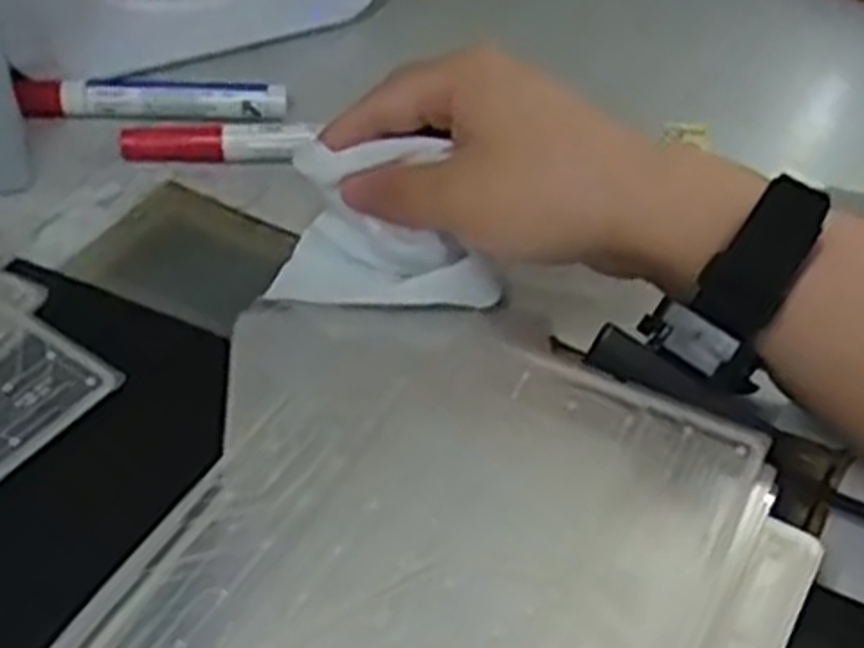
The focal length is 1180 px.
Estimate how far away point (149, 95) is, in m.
0.521
